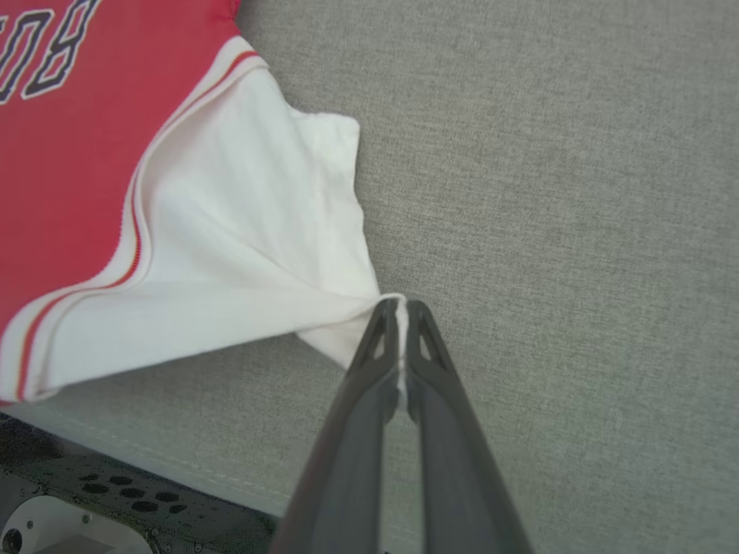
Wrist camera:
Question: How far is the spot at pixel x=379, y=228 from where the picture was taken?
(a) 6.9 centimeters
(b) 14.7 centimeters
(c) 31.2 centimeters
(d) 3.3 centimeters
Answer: b

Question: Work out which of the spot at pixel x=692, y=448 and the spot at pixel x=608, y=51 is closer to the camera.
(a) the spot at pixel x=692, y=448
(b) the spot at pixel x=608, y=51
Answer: a

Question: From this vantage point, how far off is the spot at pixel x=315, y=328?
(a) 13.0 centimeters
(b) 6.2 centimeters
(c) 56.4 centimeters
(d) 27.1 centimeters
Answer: a

